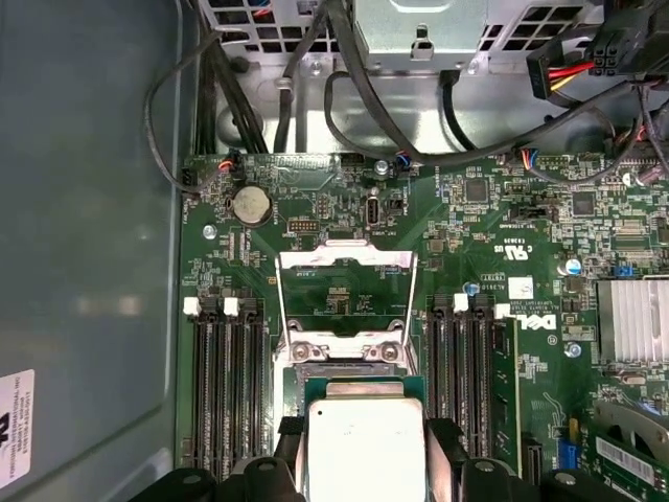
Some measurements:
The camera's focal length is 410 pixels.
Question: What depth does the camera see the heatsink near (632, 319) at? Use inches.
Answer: 8.3

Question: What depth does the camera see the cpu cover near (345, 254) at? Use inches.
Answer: 7.0

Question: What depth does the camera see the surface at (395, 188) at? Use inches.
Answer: 9.0

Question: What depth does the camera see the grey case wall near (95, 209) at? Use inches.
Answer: 6.1

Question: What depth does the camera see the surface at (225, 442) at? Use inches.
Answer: 8.5

